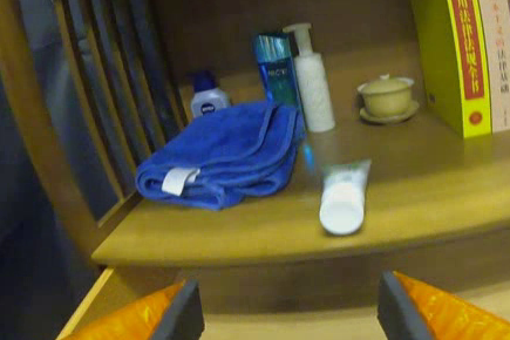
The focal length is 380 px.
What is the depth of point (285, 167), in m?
0.411
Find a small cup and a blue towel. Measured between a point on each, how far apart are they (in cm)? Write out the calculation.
Small cup: pixel (383, 92), depth ≈ 50.3 cm
Blue towel: pixel (237, 142), depth ≈ 41.5 cm
Gap across the image ≈ 19.9 cm
Depth gap = 50.3 − 41.5 = 8.8 cm
Total distance = √(gap across the image² + depth gap²) = √(19.9² + 8.8²) = 21.8 cm
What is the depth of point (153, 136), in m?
0.518
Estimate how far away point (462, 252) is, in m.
0.391
